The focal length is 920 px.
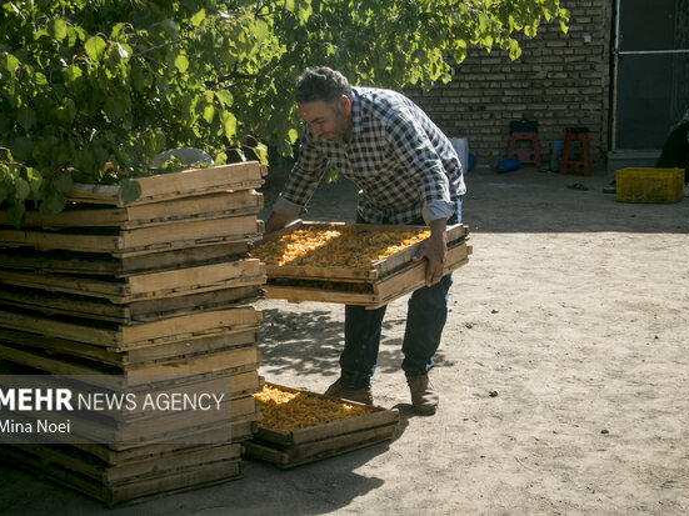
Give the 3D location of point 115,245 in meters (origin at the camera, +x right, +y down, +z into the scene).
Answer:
(-1.03, -0.06, 4.11)

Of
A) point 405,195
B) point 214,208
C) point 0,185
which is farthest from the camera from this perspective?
point 405,195

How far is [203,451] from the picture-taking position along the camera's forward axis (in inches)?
177

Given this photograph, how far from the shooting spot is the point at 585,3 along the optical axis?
16.8 metres

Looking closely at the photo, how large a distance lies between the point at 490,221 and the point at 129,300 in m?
8.95

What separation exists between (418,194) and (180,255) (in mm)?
1748

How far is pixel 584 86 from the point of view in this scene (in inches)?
674

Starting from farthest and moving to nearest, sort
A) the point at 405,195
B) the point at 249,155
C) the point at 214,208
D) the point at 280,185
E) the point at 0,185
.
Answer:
the point at 280,185 → the point at 249,155 → the point at 405,195 → the point at 214,208 → the point at 0,185

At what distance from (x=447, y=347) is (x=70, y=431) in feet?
10.9

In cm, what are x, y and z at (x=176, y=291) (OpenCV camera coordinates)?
(-79, 16, 431)

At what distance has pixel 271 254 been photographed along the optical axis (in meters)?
5.31

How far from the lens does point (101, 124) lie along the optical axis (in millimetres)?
4832

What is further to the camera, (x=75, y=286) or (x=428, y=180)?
(x=428, y=180)

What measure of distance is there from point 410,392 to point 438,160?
1.53 metres

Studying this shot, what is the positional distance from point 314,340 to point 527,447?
104 inches

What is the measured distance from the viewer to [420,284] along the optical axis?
5080 millimetres

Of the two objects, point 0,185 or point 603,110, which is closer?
point 0,185

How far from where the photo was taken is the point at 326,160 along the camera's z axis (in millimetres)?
5722

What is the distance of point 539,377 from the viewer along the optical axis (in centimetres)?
624

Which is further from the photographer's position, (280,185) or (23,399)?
(280,185)

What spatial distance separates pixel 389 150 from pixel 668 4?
61.6 feet

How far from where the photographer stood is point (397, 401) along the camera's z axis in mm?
5900

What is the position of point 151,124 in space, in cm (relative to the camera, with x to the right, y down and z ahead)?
(-106, -73, 503)
